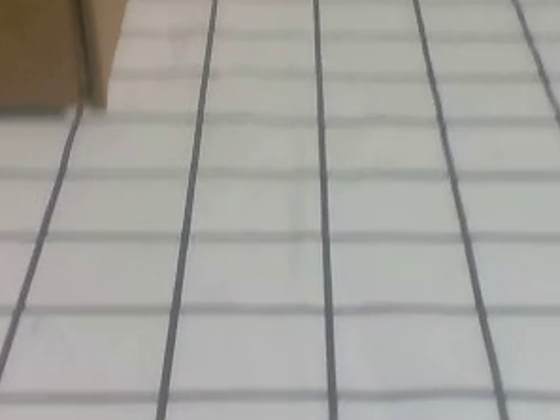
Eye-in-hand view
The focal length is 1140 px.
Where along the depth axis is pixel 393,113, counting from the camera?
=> Approximately 17.8 inches
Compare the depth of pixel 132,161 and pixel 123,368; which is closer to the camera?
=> Pixel 123,368
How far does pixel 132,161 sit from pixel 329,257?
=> Approximately 3.7 inches
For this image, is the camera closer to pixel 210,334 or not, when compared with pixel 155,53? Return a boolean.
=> True
